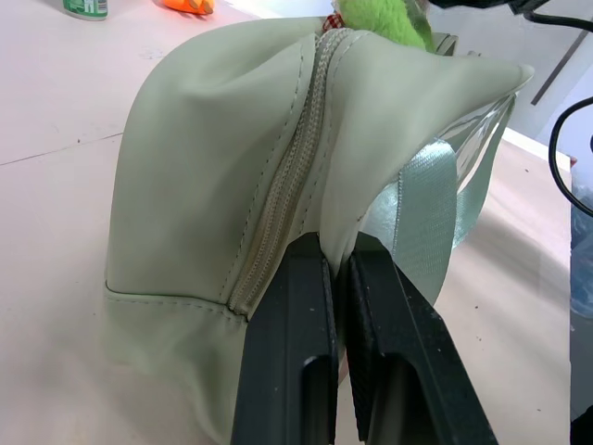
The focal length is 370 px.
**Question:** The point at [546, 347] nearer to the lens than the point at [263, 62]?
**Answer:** No.

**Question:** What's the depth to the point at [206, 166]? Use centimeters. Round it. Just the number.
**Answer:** 10

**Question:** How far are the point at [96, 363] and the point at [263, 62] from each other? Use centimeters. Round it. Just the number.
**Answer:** 14

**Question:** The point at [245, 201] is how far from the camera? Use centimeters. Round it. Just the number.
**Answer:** 11

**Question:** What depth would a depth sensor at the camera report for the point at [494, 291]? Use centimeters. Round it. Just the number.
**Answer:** 29

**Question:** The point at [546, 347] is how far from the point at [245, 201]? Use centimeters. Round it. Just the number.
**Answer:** 26

